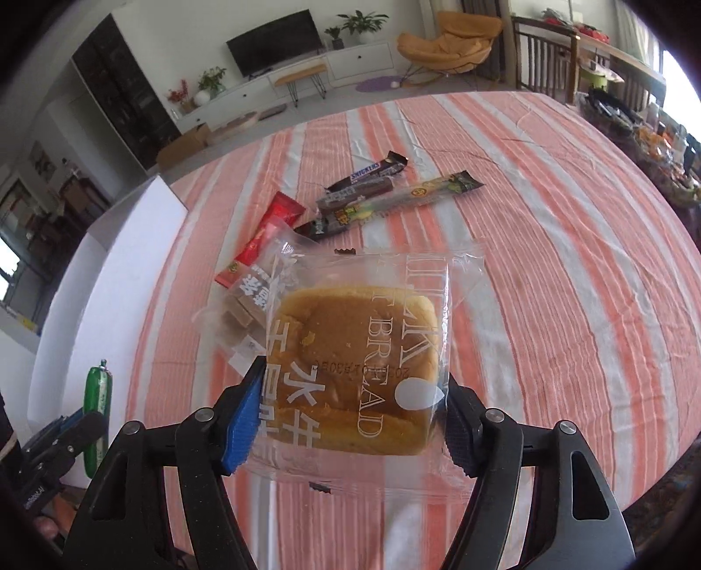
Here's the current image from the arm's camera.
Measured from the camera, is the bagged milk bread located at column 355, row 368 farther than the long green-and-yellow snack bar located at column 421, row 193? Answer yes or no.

No.

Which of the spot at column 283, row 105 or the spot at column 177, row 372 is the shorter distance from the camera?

Between the spot at column 177, row 372 and the spot at column 283, row 105, the nearer to the camera turns out to be the spot at column 177, row 372.

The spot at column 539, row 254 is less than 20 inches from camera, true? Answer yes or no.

Yes.

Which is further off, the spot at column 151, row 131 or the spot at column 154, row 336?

In this photo, of the spot at column 151, row 131 and the spot at column 154, row 336, the more distant one is the spot at column 151, row 131.

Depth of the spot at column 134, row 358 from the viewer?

The spot at column 134, row 358 is at a depth of 11.1 inches.

